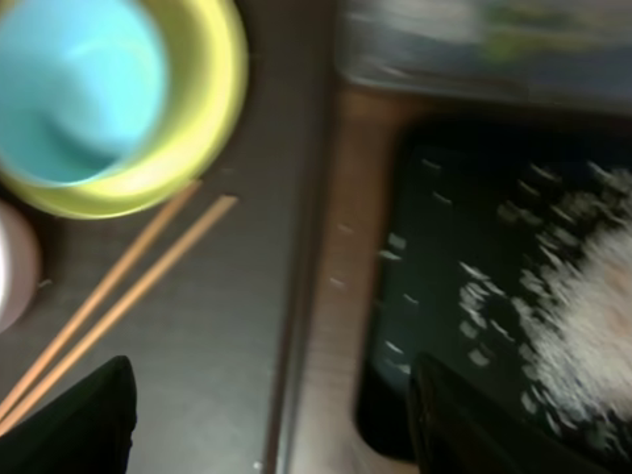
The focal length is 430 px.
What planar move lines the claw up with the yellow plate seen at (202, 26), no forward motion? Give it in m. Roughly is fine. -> 0.04m to the left, 0.08m up
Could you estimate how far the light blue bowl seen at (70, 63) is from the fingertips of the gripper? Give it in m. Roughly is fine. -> Approx. 0.28m
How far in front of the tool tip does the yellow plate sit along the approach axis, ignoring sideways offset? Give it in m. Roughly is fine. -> Approx. 0.23m
